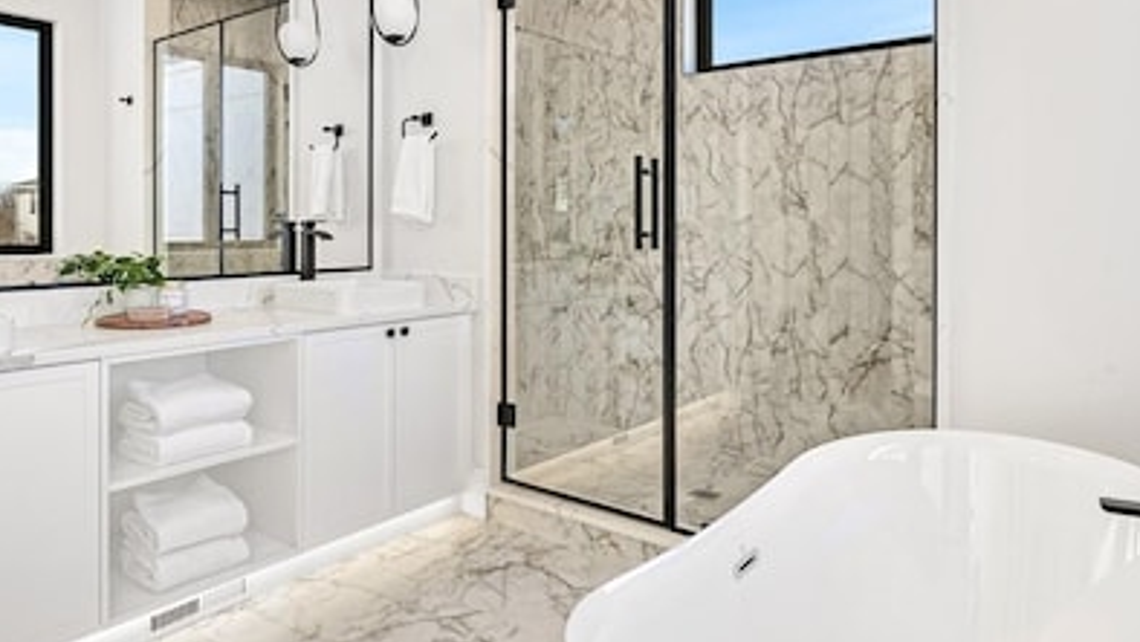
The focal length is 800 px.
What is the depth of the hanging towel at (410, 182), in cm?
315.8
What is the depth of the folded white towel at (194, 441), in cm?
229.5
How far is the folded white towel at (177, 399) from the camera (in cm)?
232.4
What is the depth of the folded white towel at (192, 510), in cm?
233.2
